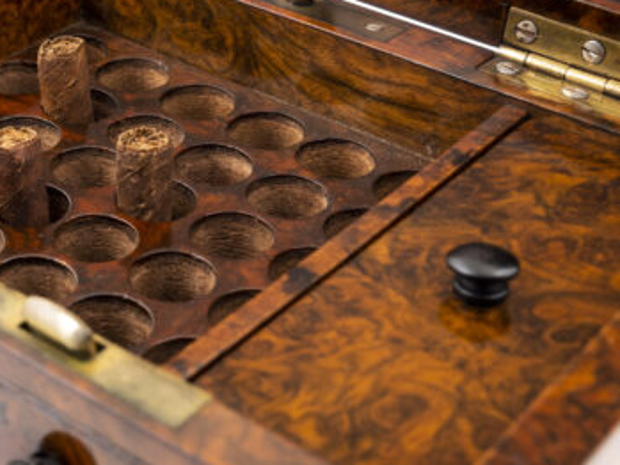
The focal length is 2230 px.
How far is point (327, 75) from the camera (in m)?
0.69
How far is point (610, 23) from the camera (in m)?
0.64
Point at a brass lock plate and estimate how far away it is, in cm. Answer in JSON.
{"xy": [91, 368], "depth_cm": 53.7}
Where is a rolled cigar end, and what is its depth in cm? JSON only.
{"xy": [16, 176], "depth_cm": 64.2}
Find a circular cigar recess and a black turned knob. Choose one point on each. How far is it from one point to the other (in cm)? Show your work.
Circular cigar recess: at (116, 318), depth ~ 62.4 cm
Black turned knob: at (482, 272), depth ~ 56.5 cm
Gap across the image ~ 9.4 cm
Depth gap = 62.4 - 56.5 = 5.9 cm
Distance = sqrt(gap across the image**2 + depth gap**2) = sqrt(9.4**2 + 5.9**2) = 11.1 cm
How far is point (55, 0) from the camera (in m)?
0.74
